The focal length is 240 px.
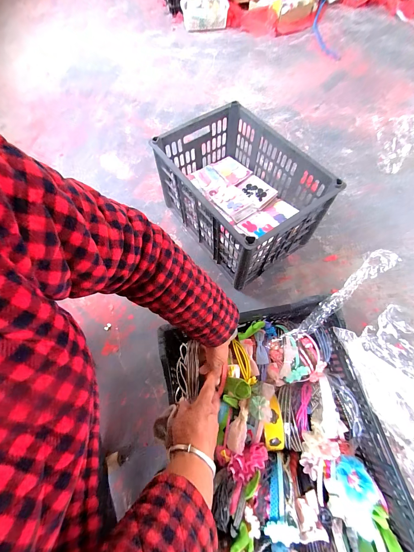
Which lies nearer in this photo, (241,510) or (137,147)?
(241,510)

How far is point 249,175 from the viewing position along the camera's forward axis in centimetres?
86.7

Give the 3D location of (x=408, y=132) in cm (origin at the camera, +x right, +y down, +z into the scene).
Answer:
(88.9, -63.1, 104.2)

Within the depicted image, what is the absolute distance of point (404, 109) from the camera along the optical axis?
1165 millimetres

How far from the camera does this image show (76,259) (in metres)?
0.21

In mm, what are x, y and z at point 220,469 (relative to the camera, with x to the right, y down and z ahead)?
(27, 399, 487)

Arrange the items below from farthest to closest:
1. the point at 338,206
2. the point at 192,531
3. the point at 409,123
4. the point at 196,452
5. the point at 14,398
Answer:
the point at 409,123, the point at 338,206, the point at 196,452, the point at 192,531, the point at 14,398

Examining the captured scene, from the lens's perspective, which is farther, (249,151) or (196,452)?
(249,151)

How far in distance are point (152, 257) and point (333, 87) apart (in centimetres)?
152.3

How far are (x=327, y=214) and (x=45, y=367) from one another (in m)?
1.00

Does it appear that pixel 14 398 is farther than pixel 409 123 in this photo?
No

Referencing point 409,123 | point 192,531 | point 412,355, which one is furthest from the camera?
point 409,123

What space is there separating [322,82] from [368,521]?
5.579 feet

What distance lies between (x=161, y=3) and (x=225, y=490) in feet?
9.02

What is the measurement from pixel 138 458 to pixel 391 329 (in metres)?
0.80

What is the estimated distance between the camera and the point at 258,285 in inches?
31.33

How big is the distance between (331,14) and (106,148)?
1.67 m

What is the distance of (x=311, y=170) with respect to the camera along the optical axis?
2.233ft

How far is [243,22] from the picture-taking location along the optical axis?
4.902 feet

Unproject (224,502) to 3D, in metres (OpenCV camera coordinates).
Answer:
(0.033, 0.431, 0.450)

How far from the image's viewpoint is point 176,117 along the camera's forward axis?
1.21m

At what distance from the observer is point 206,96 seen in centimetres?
121.6

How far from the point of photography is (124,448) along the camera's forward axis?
1.987ft
